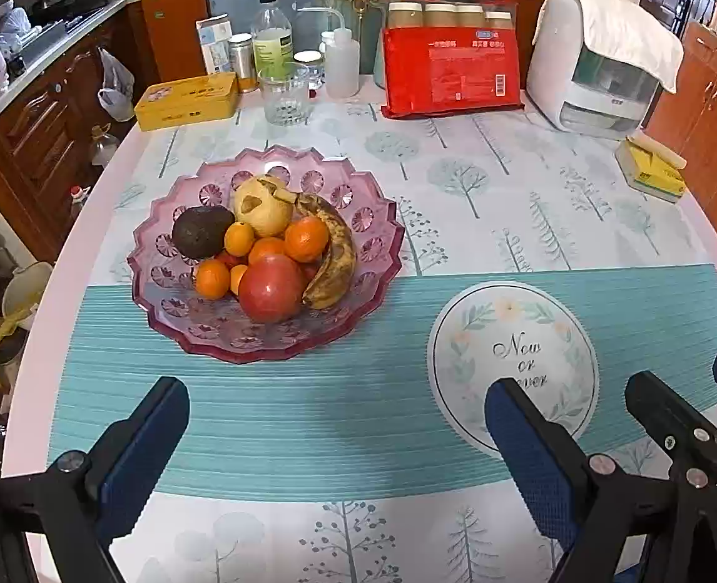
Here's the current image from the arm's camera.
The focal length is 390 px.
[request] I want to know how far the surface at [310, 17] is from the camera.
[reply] The camera sees the surface at [310, 17] at a depth of 24 inches.
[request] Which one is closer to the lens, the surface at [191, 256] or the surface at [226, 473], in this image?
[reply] Looking at the surface at [191, 256] and the surface at [226, 473], what sits nearer the lens is the surface at [226, 473].
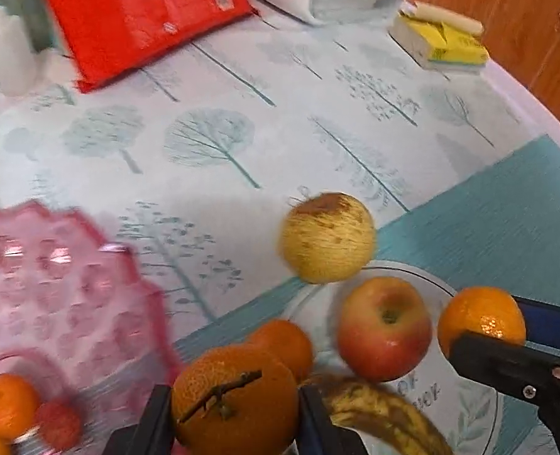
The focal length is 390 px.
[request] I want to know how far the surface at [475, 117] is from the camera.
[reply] The camera sees the surface at [475, 117] at a depth of 19 inches.
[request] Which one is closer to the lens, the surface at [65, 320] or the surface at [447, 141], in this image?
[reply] Looking at the surface at [65, 320] and the surface at [447, 141], what sits nearer the lens is the surface at [65, 320].
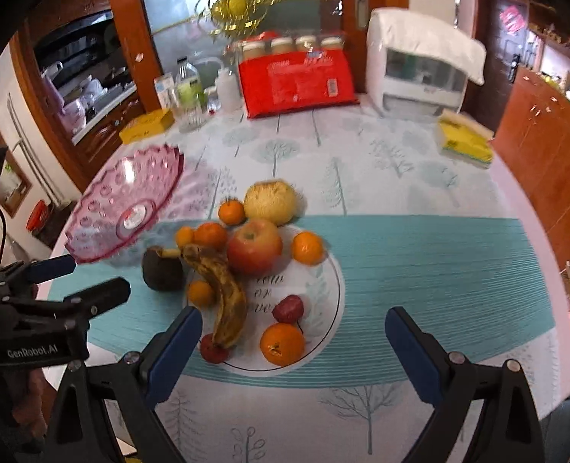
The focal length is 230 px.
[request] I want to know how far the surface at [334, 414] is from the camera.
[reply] The camera sees the surface at [334, 414] at a depth of 7 inches.
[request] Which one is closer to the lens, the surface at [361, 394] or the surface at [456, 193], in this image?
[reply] Looking at the surface at [361, 394] and the surface at [456, 193], what sits nearer the lens is the surface at [361, 394].
